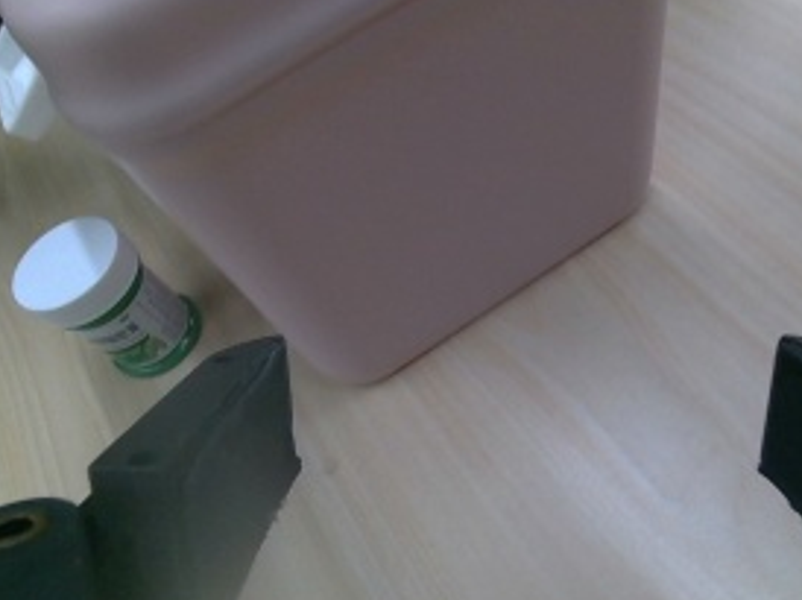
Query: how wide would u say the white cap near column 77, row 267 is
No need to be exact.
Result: 0.04 m.
